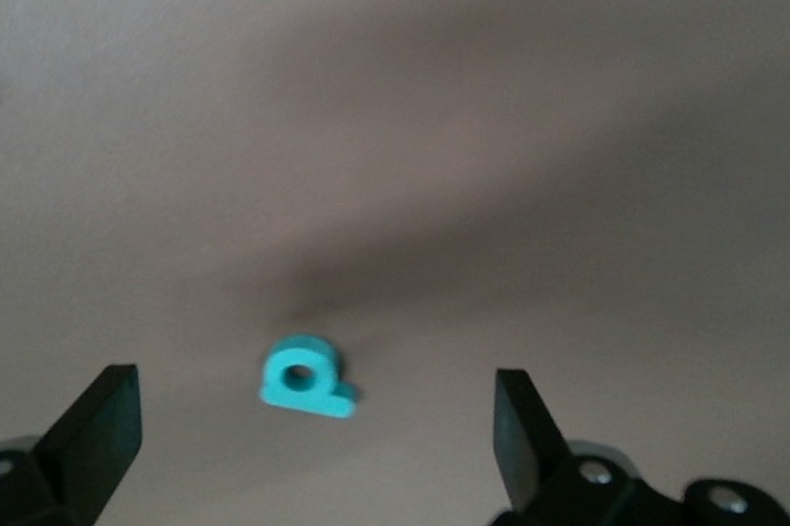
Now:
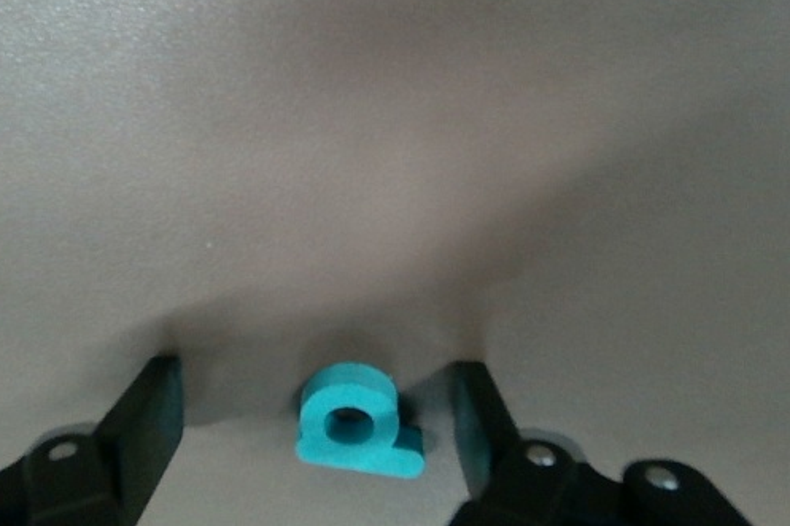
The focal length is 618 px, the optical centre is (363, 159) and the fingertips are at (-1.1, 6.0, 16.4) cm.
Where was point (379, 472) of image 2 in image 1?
[319, 412]
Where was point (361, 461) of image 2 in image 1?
[306, 404]
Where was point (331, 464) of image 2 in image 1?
[283, 405]
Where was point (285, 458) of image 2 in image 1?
[250, 399]
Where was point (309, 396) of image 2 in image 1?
[271, 356]
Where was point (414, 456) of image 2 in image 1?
[347, 402]
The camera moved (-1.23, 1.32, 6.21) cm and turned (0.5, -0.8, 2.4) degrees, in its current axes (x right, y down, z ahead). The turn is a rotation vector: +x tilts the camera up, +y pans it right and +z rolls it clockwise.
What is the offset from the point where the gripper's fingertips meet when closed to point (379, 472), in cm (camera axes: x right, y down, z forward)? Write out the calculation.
In image 1: (319, 412)
Lens distortion: small
With the camera's turn undone = (319, 412) rotated by (-0.5, 0.8, -2.4) degrees = (338, 420)
Parallax in y = 420 - 472 = -52 px
Pixels from centre = 420 - 159 = 261 px
Depth = (focal length * move down - pixels from centre * move ahead) / parallax = (618 * 1.32 - 261 * 6.21) / (-52) = (815.76 - 1620.81) / (-52) = -805.05 / (-52) = 15.5 cm
Right of the camera = (x - centre x) * depth / focal length = (379 - 363) * 15.5 / 618 = 0.4 cm
Down from the camera = (y - centre y) * depth / focal length = (472 - 159) * 15.5 / 618 = 7.9 cm
Offset = (right, down, depth) - fingertips = (0.4, 7.9, 15.5) - (-1.1, 6.0, 16.4) = (1.5, 1.9, -0.9) cm
Between the fingers? no
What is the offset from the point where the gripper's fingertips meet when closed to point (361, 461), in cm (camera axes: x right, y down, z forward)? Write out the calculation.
In image 1: (306, 404)
Lens distortion: small
With the camera's turn undone = (306, 404) rotated by (-0.5, 0.8, -2.4) degrees = (325, 412)
Parallax in y = 412 - 461 = -49 px
Pixels from centre = 412 - 159 = 253 px
Depth = (focal length * move down - pixels from centre * move ahead) / parallax = (618 * 1.32 - 253 * 6.21) / (-49) = (815.76 - 1571.13) / (-49) = -755.37 / (-49) = 15.4 cm
Right of the camera = (x - centre x) * depth / focal length = (361 - 363) * 15.4 / 618 = 0.0 cm
Down from the camera = (y - centre y) * depth / focal length = (461 - 159) * 15.4 / 618 = 7.5 cm
Offset = (right, down, depth) - fingertips = (0.0, 7.5, 15.4) - (-1.1, 6.0, 16.4) = (1.1, 1.5, -1.0) cm
Between the fingers? maybe
